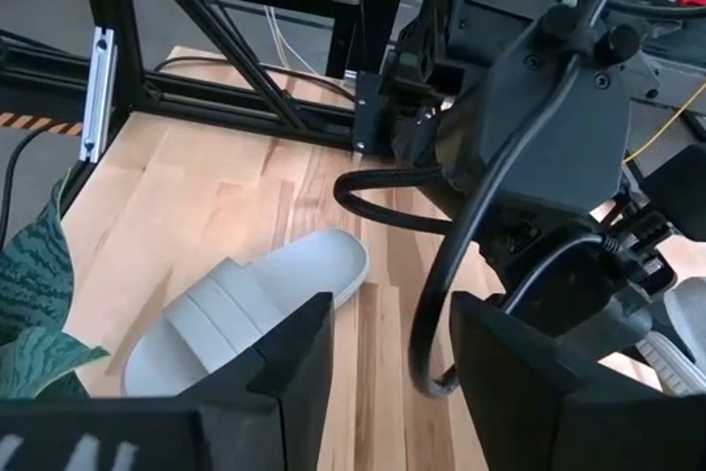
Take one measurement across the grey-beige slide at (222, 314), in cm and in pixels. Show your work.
Physical size ≈ 24.6 cm
Edges: (126, 367), (358, 241)
Size in pixels = √((358 - 126)² + (367 - 241)²) = 264 px
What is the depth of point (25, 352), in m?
0.17
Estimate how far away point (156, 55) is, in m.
0.67
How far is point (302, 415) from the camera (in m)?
0.07
